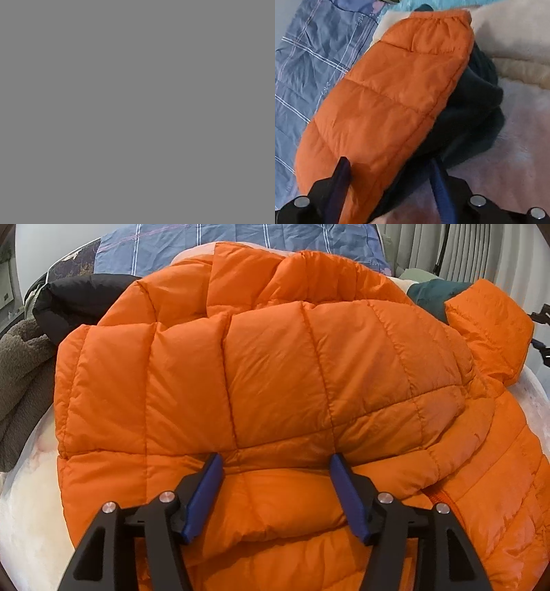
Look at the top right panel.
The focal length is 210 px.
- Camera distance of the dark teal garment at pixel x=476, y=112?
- ~16.3 centimeters
